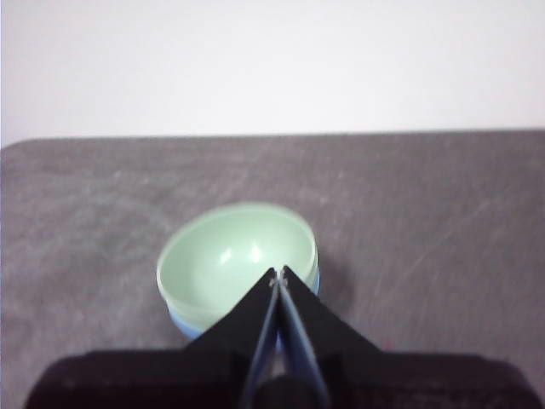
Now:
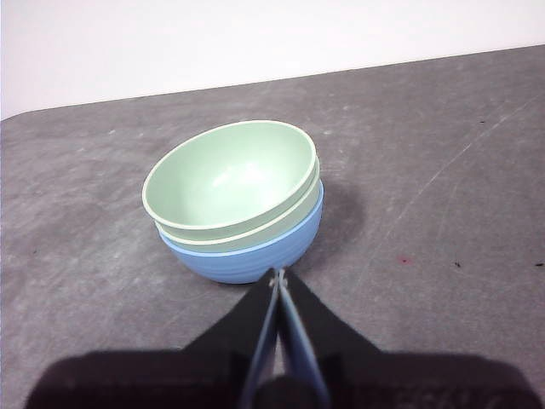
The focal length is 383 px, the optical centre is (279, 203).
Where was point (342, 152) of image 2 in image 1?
[336, 223]
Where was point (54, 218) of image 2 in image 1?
[60, 266]
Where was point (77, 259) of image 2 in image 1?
[83, 314]
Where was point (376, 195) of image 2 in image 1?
[365, 274]
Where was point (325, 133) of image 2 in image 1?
[321, 201]
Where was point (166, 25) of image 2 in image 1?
[178, 77]
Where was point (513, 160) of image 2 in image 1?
[488, 252]
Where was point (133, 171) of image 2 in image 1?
[138, 222]
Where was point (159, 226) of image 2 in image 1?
[169, 304]
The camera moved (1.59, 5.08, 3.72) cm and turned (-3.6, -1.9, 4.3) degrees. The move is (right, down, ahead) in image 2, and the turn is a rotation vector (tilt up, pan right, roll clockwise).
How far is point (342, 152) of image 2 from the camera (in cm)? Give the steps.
Match in image 1: (336, 223)
Lens distortion: small
With the camera's turn undone = (336, 223) rotated by (3.6, 1.9, -4.3) degrees = (349, 194)
Parallax in y = 194 - 152 = 42 px
Pixels from centre = 194 - 203 = -9 px
Depth = (focal length * move down - pixels from centre * move ahead) / parallax = (383 * 5.08 - (-9) * 3.72) / 42 = (1945.64 - (-33.48)) / 42 = 1979.12 / 42 = 47.1 cm
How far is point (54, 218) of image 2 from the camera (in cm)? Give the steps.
Match in image 1: (60, 266)
Lens distortion: small
With the camera's turn undone = (60, 266) rotated by (3.6, 1.9, -4.3) degrees = (83, 256)
Parallax in y = 256 - 218 = 38 px
Pixels from centre = 256 - 203 = 53 px
Depth = (focal length * move down - pixels from centre * move ahead) / parallax = (383 * 5.08 - 53 * 3.72) / 38 = (1945.64 - 197.16) / 38 = 1748.48 / 38 = 46.0 cm
